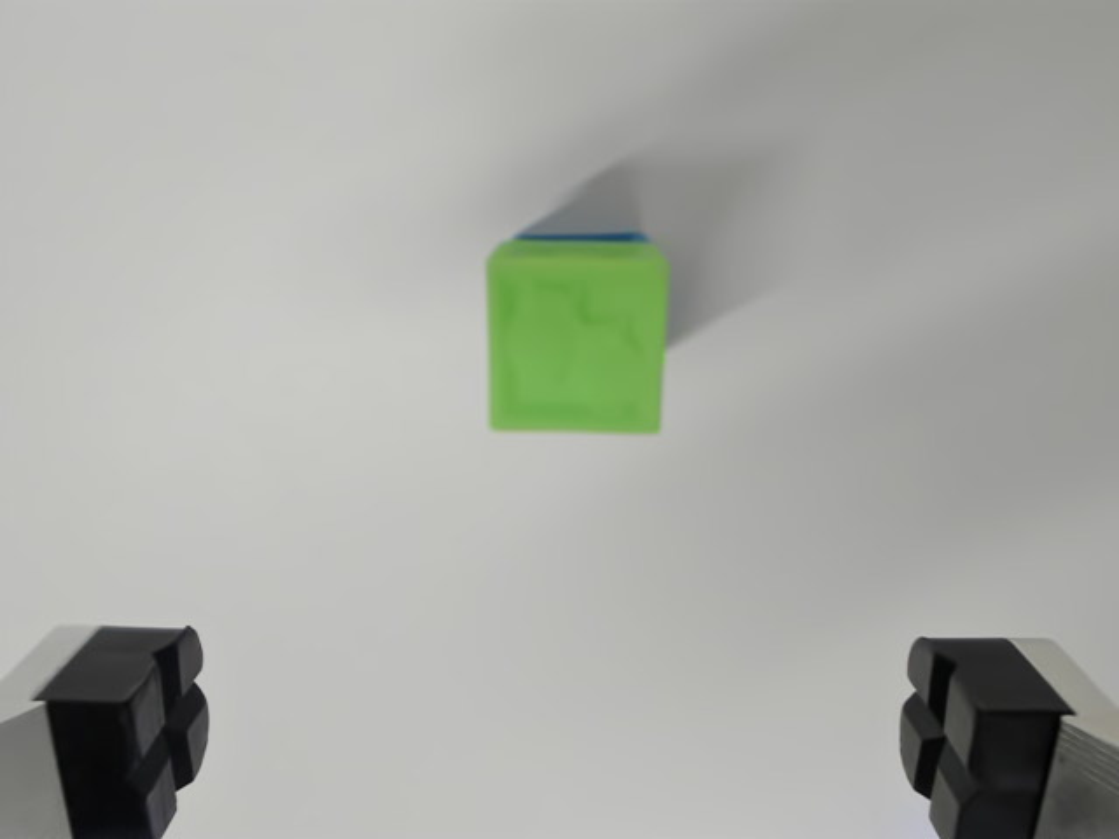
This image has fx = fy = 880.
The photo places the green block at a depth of 266 mm.
